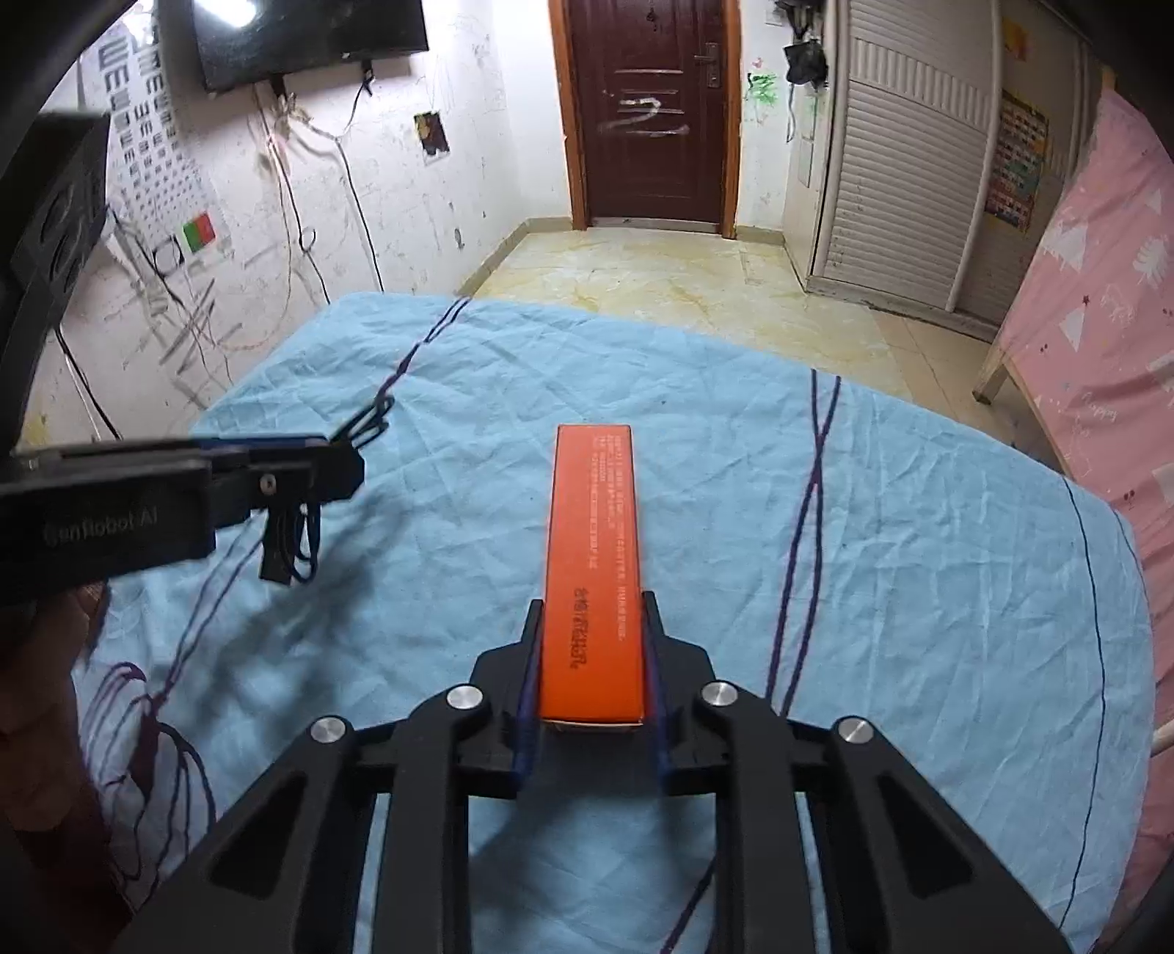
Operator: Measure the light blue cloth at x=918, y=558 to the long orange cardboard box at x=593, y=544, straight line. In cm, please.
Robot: Roughly 12 cm
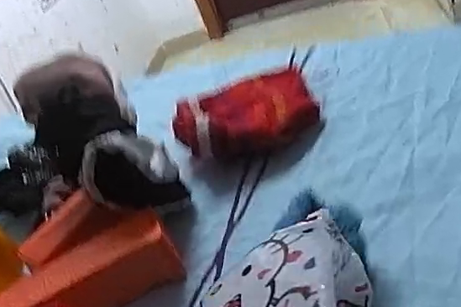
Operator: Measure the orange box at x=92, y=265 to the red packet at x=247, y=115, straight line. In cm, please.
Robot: Roughly 11 cm
